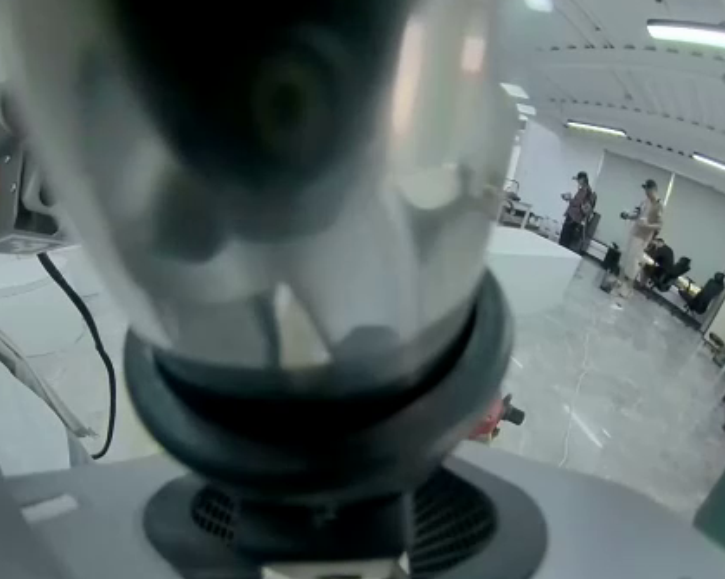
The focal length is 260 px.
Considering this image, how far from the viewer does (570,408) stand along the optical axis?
3.954 ft

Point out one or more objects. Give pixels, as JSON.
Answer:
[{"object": "black collar", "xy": [312, 398]}]

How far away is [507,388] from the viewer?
133.0cm

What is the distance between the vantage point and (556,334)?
6.280 feet

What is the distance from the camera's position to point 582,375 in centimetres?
147.5

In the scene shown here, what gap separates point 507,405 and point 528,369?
40.17 inches

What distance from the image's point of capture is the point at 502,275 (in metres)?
1.756

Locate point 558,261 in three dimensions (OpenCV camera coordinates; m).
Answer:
(1.692, -0.249, 1.978)

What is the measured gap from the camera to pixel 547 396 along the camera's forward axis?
1288mm

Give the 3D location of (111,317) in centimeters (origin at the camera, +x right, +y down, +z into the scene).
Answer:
(-162.4, 16.8, 126.8)

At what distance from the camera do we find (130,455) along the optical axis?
660 millimetres

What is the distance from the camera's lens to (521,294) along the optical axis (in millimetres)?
1973
